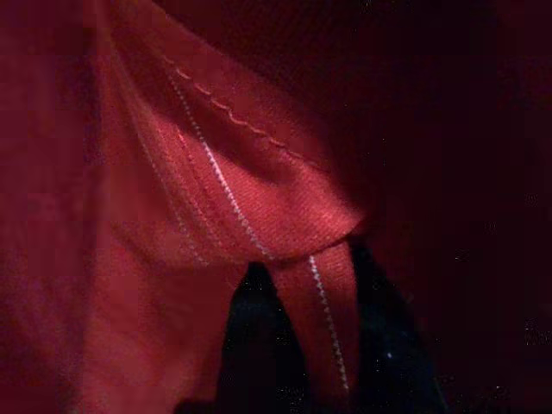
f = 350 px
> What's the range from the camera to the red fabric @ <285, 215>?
6.4 centimetres
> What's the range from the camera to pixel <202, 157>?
6.7 centimetres
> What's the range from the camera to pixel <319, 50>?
5.9 centimetres
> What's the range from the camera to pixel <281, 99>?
6.1 centimetres
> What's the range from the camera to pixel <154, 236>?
9.5 centimetres
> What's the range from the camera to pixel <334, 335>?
6.2 centimetres
